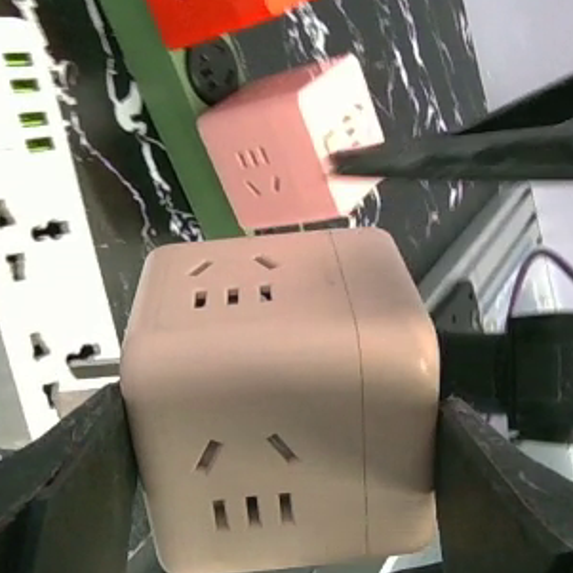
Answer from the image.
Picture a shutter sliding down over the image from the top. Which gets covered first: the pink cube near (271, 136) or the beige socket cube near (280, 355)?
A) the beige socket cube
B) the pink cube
B)
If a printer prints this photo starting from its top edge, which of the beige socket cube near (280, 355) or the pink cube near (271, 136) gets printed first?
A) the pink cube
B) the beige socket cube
A)
